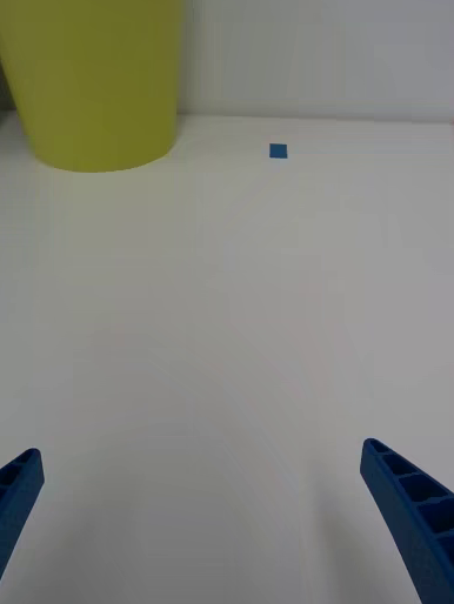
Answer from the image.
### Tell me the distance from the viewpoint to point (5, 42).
15.3 inches

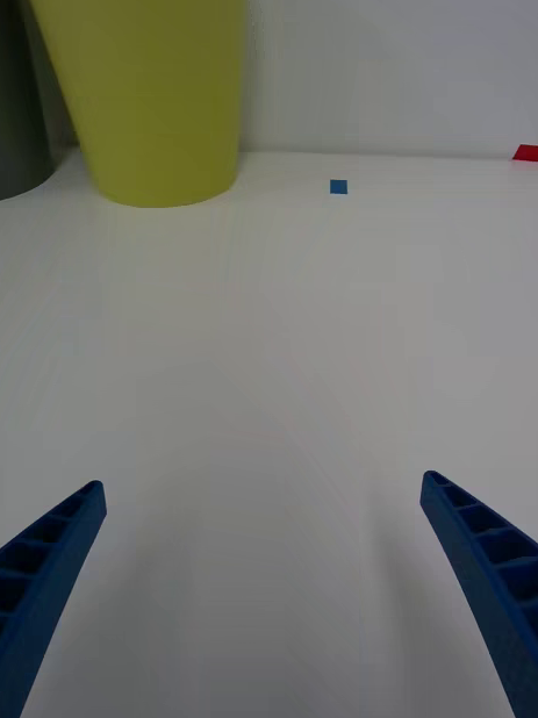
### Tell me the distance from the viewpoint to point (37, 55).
18.0 inches

